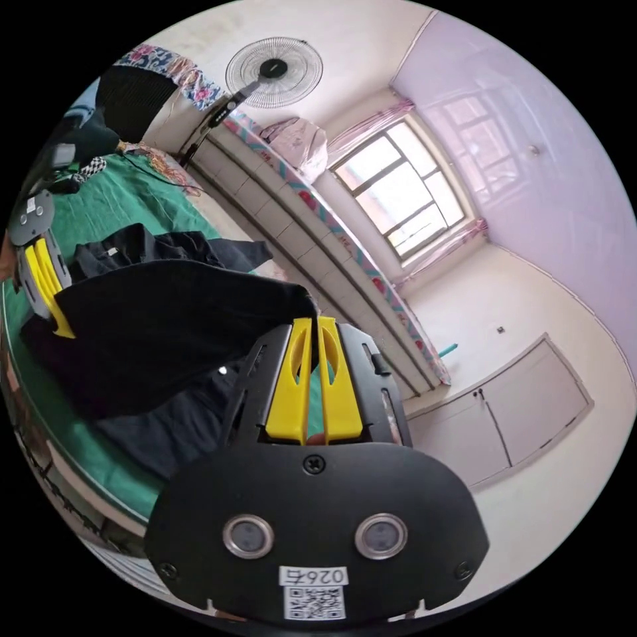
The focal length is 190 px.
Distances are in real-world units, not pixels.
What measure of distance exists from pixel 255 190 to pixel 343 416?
1631 millimetres

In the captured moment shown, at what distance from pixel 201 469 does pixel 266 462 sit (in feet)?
0.07

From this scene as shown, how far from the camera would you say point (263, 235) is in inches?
55.28

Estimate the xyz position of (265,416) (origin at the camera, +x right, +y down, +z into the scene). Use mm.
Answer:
(-21, 35, 63)

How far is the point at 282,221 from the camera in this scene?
1.34 m

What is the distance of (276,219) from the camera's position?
4.359 ft

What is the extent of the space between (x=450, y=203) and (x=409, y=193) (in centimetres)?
91.0

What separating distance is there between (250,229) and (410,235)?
3.13 meters

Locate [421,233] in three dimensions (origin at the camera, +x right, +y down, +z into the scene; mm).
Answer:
(2027, -1780, 3133)

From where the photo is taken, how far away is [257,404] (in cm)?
6.7

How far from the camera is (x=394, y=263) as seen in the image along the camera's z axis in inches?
136.49

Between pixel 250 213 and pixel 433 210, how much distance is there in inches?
134.23

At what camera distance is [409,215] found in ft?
9.74

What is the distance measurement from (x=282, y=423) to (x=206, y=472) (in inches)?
1.26

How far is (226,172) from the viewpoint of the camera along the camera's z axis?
108.6 cm

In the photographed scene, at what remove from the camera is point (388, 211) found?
2969mm

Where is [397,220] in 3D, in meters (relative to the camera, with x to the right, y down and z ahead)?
(1.482, -1.939, 3.050)

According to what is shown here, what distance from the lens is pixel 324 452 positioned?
0.05m
